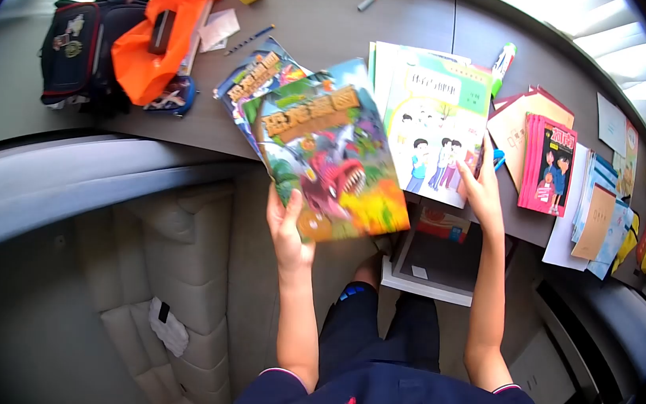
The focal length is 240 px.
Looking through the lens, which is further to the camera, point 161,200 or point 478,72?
point 161,200

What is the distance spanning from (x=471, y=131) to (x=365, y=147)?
8.95 inches

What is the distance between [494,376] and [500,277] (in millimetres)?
166

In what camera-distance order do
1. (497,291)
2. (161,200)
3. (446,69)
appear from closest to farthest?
1. (497,291)
2. (446,69)
3. (161,200)

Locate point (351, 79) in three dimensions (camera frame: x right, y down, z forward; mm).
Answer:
(36, -151, 271)

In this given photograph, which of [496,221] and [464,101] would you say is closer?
[496,221]

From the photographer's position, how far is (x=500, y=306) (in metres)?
0.305

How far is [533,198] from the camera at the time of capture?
0.346m

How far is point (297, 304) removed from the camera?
373 mm

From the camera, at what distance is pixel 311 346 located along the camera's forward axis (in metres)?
0.392

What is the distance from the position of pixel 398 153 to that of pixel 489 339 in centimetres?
36.9

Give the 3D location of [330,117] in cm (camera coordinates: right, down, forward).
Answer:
(1.0, -10.6, 29.4)

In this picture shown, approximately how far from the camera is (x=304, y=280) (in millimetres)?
381

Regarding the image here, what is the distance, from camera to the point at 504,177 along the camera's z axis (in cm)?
39.1

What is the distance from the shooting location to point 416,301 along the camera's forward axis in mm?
662

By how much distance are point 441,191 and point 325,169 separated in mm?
222

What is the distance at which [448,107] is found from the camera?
0.366 metres

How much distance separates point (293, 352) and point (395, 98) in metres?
0.482

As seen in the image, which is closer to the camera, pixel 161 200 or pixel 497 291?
pixel 497 291

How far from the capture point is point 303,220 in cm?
36.3

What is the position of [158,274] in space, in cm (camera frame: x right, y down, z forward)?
(-114.3, 49.6, 135.8)

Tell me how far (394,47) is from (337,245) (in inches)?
38.33

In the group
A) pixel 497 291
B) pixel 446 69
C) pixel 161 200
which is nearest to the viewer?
pixel 497 291
